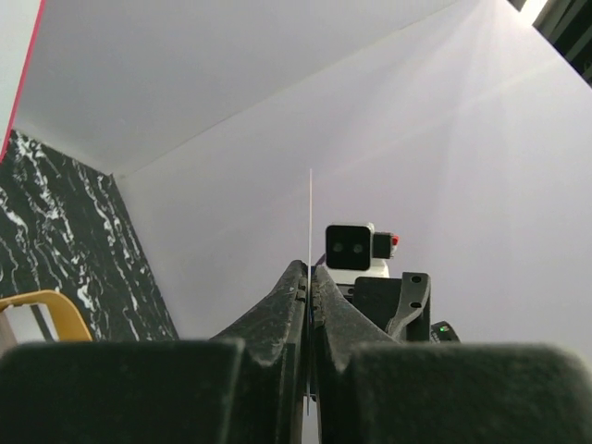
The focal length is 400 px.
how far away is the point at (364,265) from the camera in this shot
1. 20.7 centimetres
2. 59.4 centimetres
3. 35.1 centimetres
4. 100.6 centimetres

3.

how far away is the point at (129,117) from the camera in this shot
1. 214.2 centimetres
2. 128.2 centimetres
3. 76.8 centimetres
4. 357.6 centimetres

3.

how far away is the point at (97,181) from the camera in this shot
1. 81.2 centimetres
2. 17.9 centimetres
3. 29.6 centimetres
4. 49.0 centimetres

1.

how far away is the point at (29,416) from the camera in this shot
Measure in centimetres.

3.0 centimetres.

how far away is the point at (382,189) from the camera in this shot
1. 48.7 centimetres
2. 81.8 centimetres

2.

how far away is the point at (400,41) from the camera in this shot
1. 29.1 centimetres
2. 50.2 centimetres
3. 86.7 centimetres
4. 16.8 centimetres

3.

